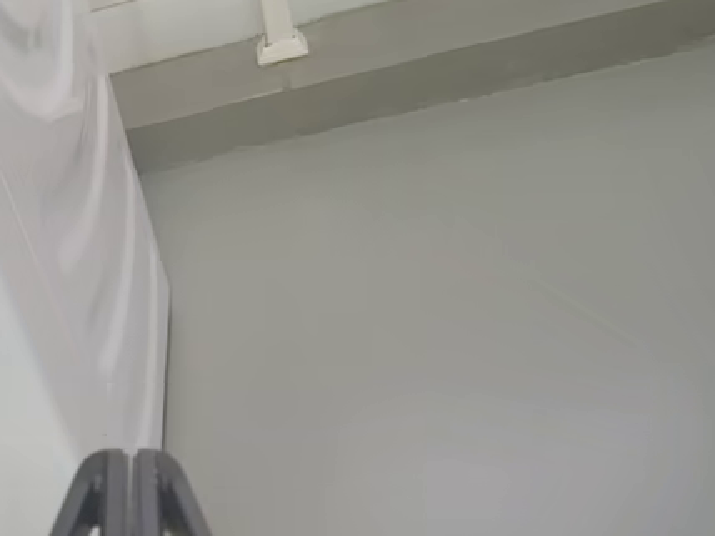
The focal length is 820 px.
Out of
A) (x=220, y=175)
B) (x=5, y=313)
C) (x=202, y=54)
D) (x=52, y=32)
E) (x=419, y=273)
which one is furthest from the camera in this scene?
(x=202, y=54)

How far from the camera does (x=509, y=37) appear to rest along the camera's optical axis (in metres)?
1.242

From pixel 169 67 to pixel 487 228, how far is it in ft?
2.133

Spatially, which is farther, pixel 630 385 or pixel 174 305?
pixel 174 305

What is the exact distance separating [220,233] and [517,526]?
0.565m

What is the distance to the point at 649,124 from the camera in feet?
3.741

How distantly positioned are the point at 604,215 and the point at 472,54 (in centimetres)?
36.7

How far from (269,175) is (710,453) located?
2.222ft

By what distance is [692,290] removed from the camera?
858mm

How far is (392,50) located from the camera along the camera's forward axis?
127.2 centimetres

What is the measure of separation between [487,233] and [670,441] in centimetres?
34.3

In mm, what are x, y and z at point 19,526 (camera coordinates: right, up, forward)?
(-219, -169, 493)

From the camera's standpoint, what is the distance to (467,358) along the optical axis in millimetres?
804

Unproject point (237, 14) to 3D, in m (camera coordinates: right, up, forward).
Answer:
(-0.196, 0.399, 1.362)

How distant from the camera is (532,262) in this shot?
927 millimetres

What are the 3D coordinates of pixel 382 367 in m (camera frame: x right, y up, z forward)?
(0.020, -0.093, 0.807)

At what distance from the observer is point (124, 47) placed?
4.438 ft

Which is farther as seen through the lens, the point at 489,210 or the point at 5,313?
the point at 489,210

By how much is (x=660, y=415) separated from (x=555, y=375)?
88 millimetres

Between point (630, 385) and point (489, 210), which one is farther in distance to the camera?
point (489, 210)

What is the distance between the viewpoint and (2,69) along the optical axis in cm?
46.0

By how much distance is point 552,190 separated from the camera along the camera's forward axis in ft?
3.412

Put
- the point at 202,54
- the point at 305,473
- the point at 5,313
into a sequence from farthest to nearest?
the point at 202,54, the point at 305,473, the point at 5,313
